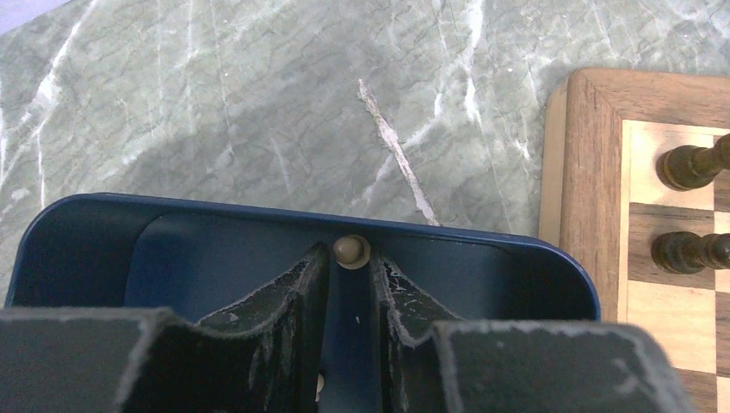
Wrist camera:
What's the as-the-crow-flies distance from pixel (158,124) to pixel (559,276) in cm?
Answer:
around 19.0 cm
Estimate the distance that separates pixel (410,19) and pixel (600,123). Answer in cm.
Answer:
around 10.0 cm
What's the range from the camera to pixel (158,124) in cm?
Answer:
around 18.5 cm
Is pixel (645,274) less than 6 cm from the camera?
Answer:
no
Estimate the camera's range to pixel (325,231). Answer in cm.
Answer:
around 16.9 cm
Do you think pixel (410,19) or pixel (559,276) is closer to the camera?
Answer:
pixel (559,276)
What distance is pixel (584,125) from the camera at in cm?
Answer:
around 14.6 cm
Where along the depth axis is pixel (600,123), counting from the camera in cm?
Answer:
around 14.6 cm
